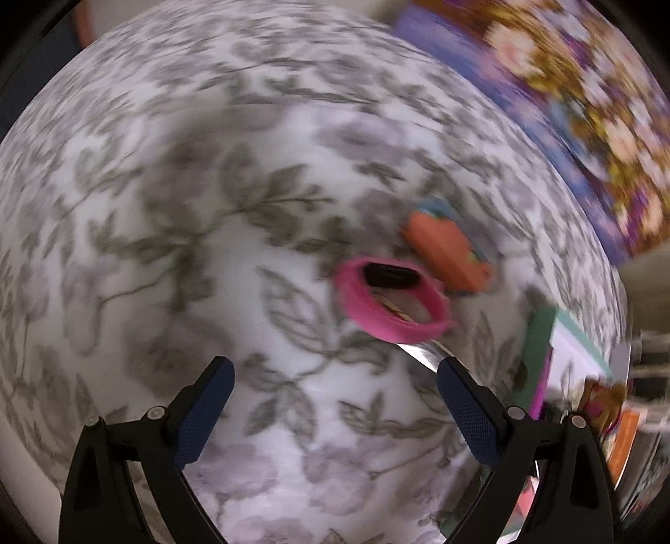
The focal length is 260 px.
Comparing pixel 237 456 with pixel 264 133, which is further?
pixel 264 133

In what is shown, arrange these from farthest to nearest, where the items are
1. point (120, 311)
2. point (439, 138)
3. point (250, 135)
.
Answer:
1. point (439, 138)
2. point (250, 135)
3. point (120, 311)

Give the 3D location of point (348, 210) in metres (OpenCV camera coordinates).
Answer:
(0.009, -0.049, 0.158)

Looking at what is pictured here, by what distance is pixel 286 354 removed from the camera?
137 millimetres

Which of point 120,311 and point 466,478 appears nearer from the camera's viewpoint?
point 120,311

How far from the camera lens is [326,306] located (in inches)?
5.76

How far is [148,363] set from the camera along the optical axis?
11.6cm

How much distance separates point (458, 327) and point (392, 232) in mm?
81

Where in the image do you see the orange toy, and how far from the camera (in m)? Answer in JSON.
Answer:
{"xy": [448, 255], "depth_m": 0.149}

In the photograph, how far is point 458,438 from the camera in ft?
0.504

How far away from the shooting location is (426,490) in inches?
5.58

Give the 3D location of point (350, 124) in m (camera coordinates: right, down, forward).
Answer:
(0.012, -0.120, 0.162)

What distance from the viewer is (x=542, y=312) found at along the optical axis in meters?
0.172

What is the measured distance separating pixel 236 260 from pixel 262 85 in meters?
0.156

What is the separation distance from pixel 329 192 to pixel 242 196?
2.17 inches

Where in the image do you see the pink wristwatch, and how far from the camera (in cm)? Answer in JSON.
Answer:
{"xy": [394, 297], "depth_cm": 15.6}

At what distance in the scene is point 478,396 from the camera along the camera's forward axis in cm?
7.4

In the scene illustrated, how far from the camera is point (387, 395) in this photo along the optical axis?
146 millimetres

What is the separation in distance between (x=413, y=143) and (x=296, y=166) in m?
0.099
